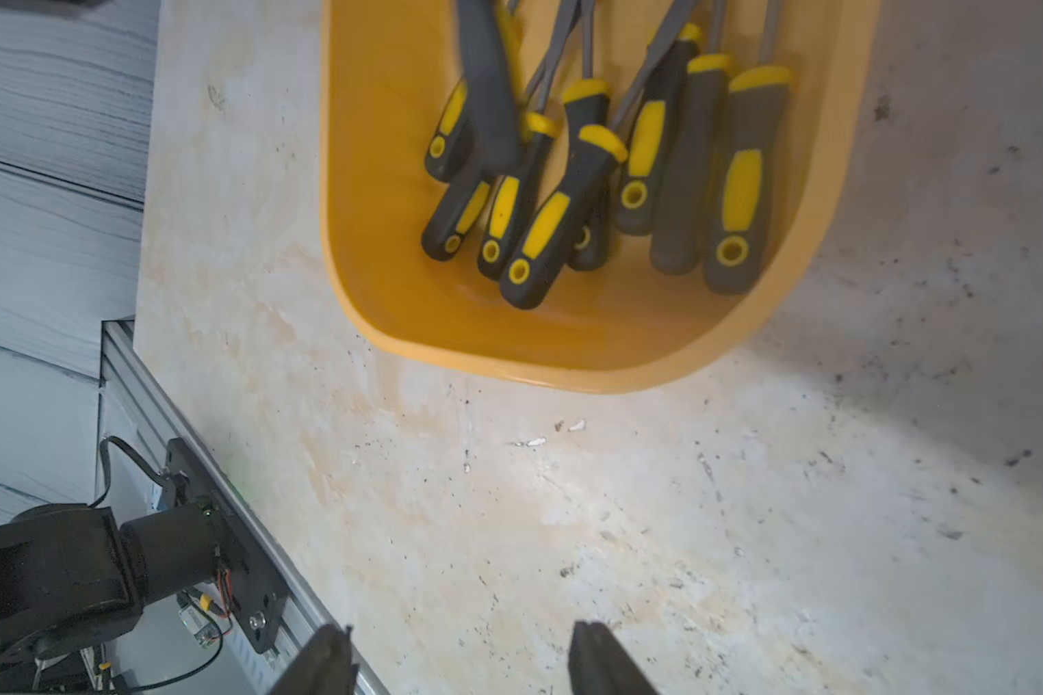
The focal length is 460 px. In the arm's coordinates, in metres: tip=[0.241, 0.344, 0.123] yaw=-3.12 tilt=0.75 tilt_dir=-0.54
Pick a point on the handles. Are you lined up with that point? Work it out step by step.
Handles: pixel (740, 176)
Where the gripper would land if lowered straight down: (641, 479)
Error right in the picture ~ 0.030 m
Error up in the picture ~ 0.098 m
Picture right, in the arm's axes = (cos(yaw), sin(yaw)) = (cos(-3.12), sin(-3.12)) = (-1.000, -0.022)
Picture up, in the arm's axes = (-sin(yaw), cos(yaw)) = (0.022, -1.000)
Move = error right * picture right + error up * picture up = 0.030 * (-1.000, -0.022) + 0.098 * (0.022, -1.000) = (-0.028, -0.099) m
New position = tip + move = (0.241, 0.344) + (-0.028, -0.099) = (0.213, 0.245) m
Length of the move = sqrt((-0.028)**2 + (-0.099)**2) = 0.103 m
Lined up (within 0.02 m)? 0.103 >= 0.02, so no
